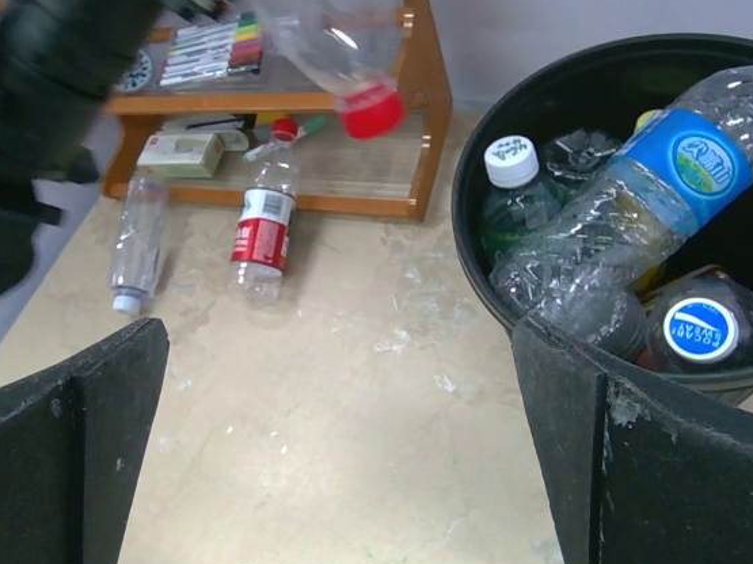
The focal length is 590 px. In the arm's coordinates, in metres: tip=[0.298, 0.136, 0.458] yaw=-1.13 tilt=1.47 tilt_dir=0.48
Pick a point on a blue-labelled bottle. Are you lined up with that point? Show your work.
Blue-labelled bottle: pixel (711, 141)
Going straight down, the gripper lands at: (513, 543)
Gap right in the image ≈ 0.154 m
Gap up in the image ≈ 0.152 m
Image right, in the arm's axes = (cos(yaw), sin(yaw)) = (cos(-1.13), sin(-1.13)) = (0.427, -0.904)
Image up, in the arm's axes = (-sin(yaw), cos(yaw)) = (0.904, 0.427)
Move = gap right × image right + gap up × image up = 0.154 × (0.427, -0.904) + 0.152 × (0.904, 0.427) = (0.203, -0.074) m
Target = tip + move = (0.298, 0.136) + (0.203, -0.074) = (0.501, 0.062) m
Distance to move = √(0.203² + (-0.074)²) = 0.216 m
Lined up (within 0.02 m)? 0.216 ≥ 0.02, so no
